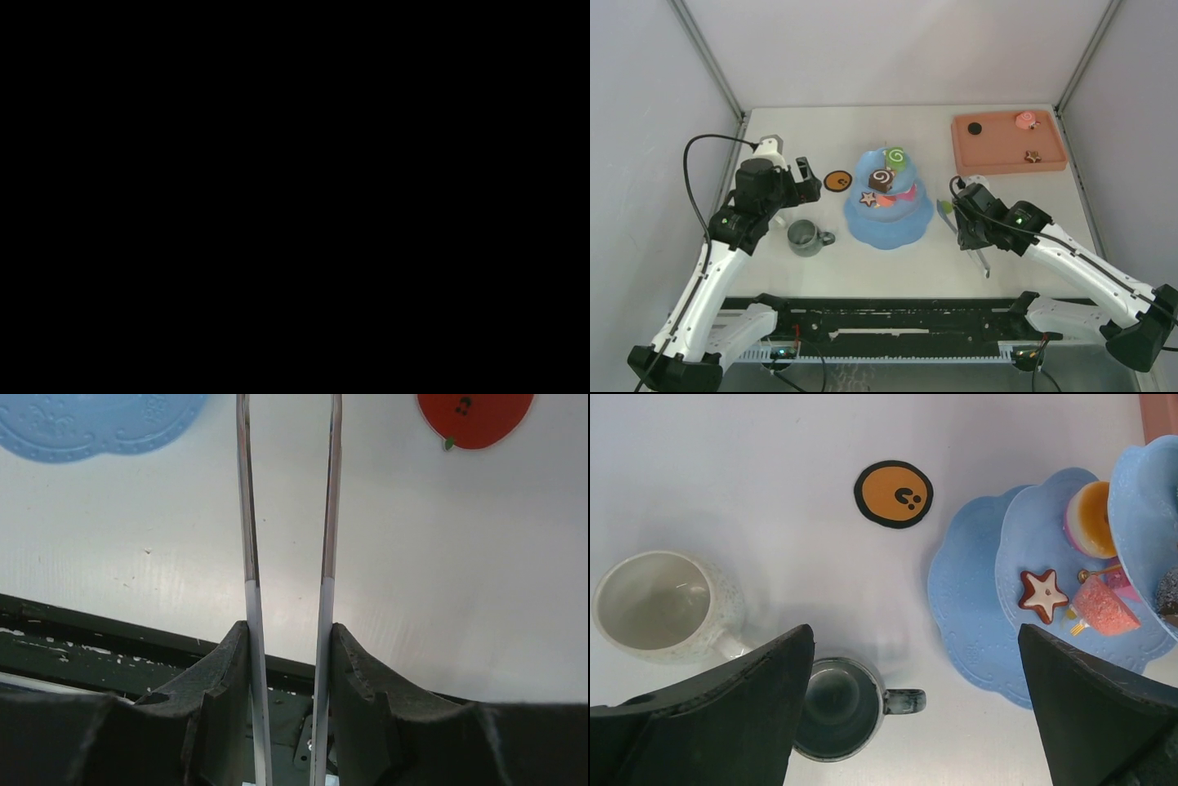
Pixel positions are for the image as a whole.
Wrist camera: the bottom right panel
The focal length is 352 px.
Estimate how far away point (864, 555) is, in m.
0.384
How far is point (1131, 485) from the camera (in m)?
0.229
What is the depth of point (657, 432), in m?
0.350
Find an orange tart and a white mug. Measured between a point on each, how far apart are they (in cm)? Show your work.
Orange tart: pixel (1092, 518), depth ≈ 30.2 cm
White mug: pixel (662, 605), depth ≈ 31.6 cm
Gap in the image plane ≈ 39.1 cm
Depth gap = 31.6 − 30.2 = 1.4 cm
Distance = √(gap in the image plane² + depth gap²) = √(39.1² + 1.4²) = 39.1 cm
